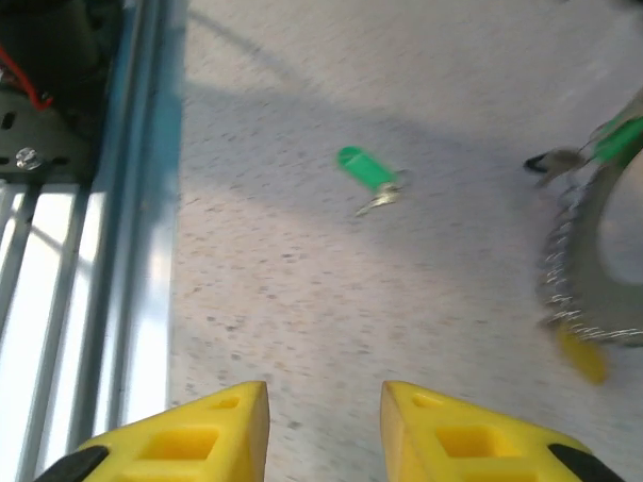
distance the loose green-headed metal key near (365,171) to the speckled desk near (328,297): 103 millimetres
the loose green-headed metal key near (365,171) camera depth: 305 millimetres
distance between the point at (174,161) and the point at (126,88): 79 millimetres
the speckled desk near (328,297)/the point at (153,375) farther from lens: the speckled desk near (328,297)
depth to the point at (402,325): 252 millimetres
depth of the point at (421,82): 377 millimetres
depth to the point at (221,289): 245 millimetres
